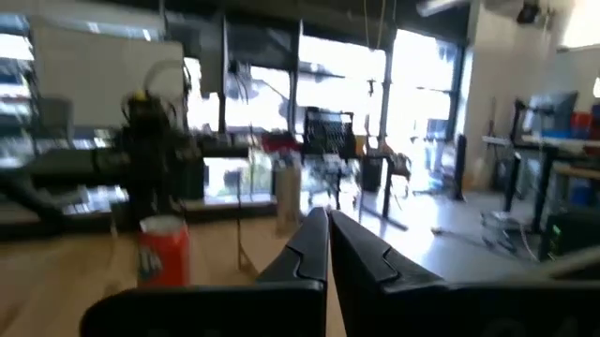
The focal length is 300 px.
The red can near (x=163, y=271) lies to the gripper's left.
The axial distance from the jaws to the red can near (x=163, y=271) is 20.0 centimeters.
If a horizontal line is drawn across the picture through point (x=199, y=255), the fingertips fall above it.
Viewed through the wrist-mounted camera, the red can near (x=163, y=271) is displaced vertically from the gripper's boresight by 18.5 centimeters down.
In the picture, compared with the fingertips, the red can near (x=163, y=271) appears lower.
